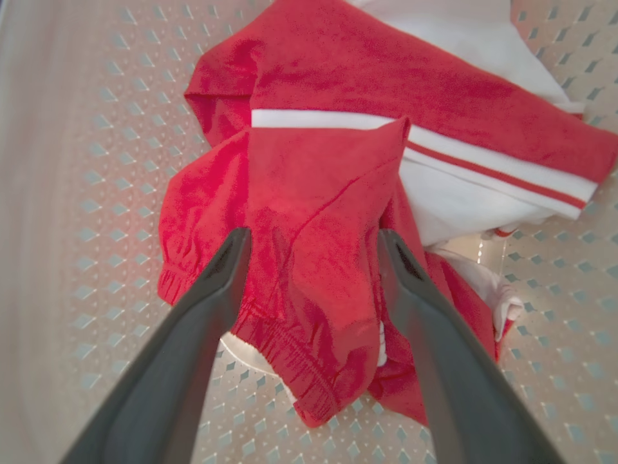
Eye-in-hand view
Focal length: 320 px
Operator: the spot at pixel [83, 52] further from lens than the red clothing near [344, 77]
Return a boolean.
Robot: False
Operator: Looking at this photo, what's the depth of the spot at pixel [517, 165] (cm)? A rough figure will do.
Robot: 15cm
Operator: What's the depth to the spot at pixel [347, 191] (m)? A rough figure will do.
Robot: 0.13m
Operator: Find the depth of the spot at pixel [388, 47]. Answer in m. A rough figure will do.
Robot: 0.14m
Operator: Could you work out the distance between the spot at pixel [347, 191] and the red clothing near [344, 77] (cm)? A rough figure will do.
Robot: 6cm
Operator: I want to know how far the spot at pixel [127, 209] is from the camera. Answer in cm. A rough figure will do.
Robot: 14cm
